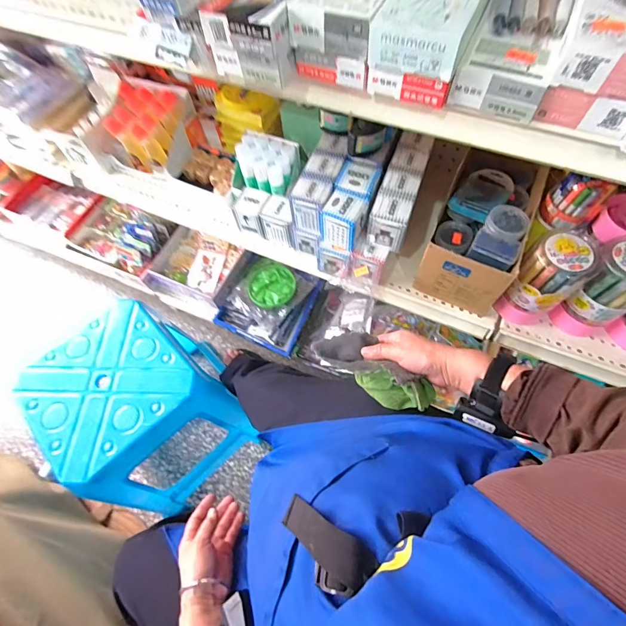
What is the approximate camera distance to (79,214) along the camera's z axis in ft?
4.13

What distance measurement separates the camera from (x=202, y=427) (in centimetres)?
110.0

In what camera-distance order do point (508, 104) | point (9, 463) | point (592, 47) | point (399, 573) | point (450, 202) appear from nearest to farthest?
1. point (399, 573)
2. point (592, 47)
3. point (508, 104)
4. point (450, 202)
5. point (9, 463)

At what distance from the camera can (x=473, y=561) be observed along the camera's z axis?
186mm

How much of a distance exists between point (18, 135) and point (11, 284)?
115.7 cm

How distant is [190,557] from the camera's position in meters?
0.47

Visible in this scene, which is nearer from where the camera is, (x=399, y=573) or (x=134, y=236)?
(x=399, y=573)

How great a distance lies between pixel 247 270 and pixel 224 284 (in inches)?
3.35

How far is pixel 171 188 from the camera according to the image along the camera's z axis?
721mm

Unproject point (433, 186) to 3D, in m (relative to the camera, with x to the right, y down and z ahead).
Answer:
(0.246, -0.257, 0.722)

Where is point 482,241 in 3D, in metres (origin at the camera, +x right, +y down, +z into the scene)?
(0.239, -0.101, 0.500)

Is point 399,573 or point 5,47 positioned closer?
point 399,573

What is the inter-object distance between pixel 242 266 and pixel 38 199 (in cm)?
84.5

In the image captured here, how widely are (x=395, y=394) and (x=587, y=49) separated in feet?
1.29

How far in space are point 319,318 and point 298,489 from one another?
26.63 inches

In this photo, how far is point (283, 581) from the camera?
0.34m

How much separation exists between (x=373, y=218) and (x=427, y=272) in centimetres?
12.0

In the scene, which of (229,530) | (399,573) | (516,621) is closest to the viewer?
(516,621)

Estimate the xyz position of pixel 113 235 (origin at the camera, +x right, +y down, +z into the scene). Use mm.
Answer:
(-656, -257, 1170)

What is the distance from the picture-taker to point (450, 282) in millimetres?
536

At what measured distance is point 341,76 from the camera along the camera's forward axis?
326mm

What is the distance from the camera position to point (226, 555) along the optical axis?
49.5cm

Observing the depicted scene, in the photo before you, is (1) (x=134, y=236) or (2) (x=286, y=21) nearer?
(2) (x=286, y=21)
